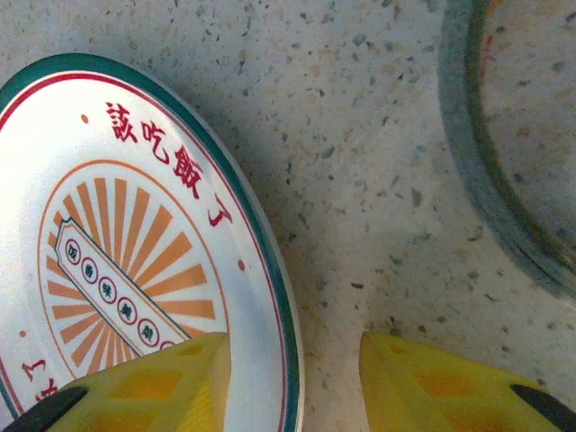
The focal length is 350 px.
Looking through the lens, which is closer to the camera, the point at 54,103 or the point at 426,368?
the point at 426,368

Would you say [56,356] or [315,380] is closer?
[315,380]

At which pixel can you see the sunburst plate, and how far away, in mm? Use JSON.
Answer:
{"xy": [118, 234], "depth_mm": 133}

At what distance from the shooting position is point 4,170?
152 mm

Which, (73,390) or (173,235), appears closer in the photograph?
(73,390)

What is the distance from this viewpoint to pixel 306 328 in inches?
4.20

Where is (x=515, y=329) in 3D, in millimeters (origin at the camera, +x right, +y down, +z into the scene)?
(52, 25, 80)

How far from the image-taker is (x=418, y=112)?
0.08 metres

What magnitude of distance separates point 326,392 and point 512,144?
0.277ft

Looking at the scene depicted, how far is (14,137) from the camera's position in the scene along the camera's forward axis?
0.463 feet

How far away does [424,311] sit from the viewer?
0.294ft

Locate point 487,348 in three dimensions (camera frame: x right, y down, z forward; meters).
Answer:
(0.048, 0.031, 0.084)

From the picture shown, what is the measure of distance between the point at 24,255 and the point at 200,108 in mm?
122

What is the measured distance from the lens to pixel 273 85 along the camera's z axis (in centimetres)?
10.1

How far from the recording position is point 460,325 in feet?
0.28

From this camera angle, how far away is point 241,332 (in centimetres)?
10.7

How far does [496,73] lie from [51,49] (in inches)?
6.52

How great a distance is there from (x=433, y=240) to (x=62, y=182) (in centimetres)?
14.2
